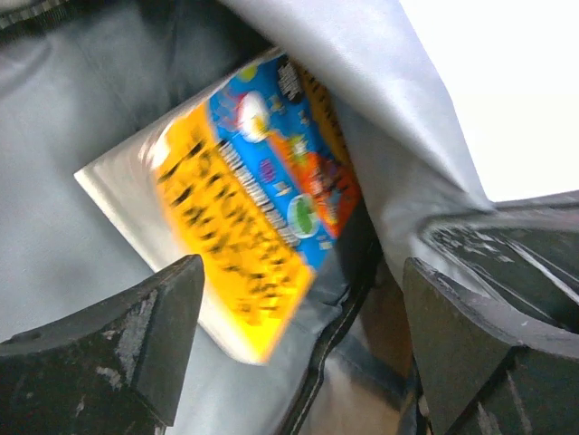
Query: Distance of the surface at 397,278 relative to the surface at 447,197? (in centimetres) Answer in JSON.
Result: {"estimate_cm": 6.1}
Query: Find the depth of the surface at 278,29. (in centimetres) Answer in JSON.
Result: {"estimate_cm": 13.9}
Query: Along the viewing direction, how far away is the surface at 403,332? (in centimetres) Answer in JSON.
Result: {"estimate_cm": 30.0}
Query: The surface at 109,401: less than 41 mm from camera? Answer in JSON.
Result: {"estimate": false}
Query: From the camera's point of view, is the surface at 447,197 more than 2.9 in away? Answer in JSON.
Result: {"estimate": true}
